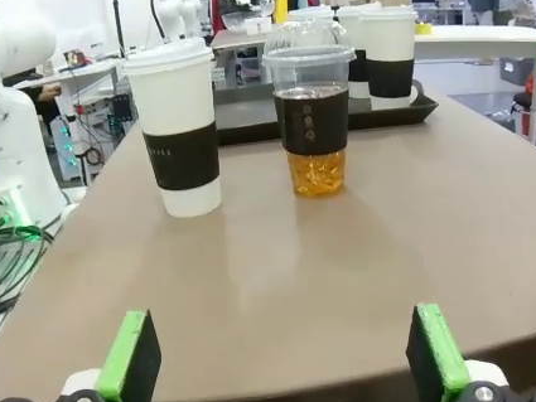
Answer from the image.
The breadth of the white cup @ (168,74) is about 6.8 cm.
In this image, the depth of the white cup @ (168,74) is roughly 38.8 cm.
